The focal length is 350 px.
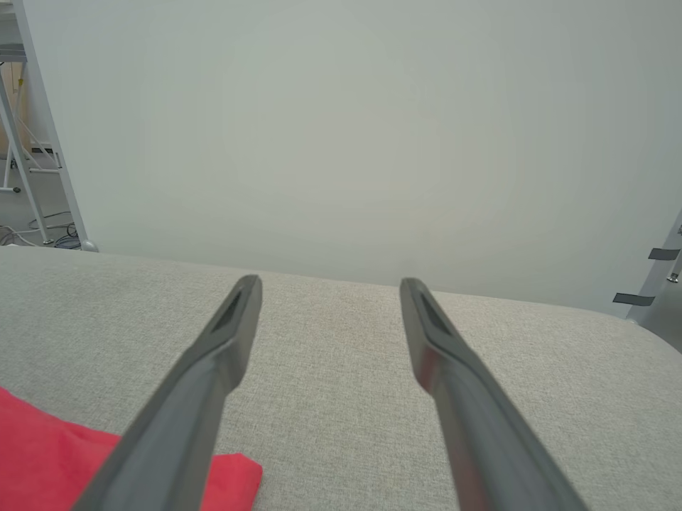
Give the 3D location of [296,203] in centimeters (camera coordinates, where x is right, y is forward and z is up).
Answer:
(-8.6, 66.8, 10.0)

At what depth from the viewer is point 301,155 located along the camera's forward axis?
62.4 centimetres

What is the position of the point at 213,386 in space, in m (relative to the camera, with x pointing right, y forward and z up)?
(-0.027, 0.073, -0.028)

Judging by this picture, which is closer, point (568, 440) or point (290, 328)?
point (568, 440)

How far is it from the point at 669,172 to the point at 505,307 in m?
0.364

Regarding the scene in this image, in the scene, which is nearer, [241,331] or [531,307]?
[241,331]

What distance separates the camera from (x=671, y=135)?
524mm

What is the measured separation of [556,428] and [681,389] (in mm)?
176

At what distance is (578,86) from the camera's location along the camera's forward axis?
1.690ft

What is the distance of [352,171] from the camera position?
623 mm

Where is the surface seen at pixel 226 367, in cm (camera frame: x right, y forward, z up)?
(-2.7, 7.9, -2.6)

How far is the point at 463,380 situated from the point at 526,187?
1.979 ft

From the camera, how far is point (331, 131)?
597mm

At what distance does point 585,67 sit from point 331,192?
0.422 meters

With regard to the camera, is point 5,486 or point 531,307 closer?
point 5,486

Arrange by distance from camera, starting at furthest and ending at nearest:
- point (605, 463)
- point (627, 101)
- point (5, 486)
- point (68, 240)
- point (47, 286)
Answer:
point (68, 240) > point (627, 101) > point (47, 286) > point (605, 463) > point (5, 486)

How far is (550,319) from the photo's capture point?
0.441 metres

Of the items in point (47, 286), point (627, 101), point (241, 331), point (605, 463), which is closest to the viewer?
point (241, 331)

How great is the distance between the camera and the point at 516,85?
20.74 inches

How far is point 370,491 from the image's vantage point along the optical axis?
0.749ft

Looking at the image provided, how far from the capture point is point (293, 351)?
33.6cm

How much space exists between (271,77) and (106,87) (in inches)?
13.18

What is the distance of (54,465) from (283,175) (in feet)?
1.755
